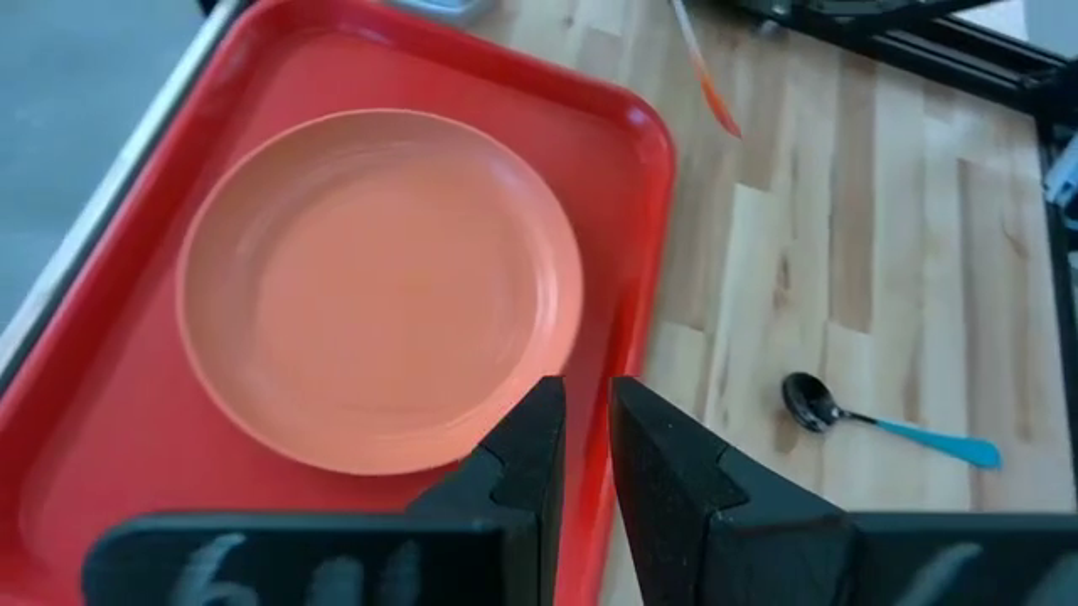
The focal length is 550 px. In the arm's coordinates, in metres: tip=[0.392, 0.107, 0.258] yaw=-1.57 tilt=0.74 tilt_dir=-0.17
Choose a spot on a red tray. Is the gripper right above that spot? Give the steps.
Red tray: at (122, 448)
Spot straight below the gripper: (498, 488)
Error right in the picture ≈ -0.225 m
Error up in the picture ≈ 0.019 m
Picture right, in the arm's axes = (cos(yaw), sin(yaw)) = (cos(-1.57), sin(-1.57)) = (0.001, -1.000)
Picture up, in the arm's axes = (-sin(yaw), cos(yaw)) = (1.000, 0.001)
Move = error right × picture right + error up × picture up = -0.225 × (0.001, -1.000) + 0.019 × (1.000, 0.001) = (0.019, 0.225) m
Target = tip + move = (0.392, 0.107) + (0.019, 0.225) = (0.411, 0.332) m
Length of the move = √(0.019² + 0.225²) = 0.226 m
Lined up (within 0.02 m)? 0.226 ≥ 0.02, so no
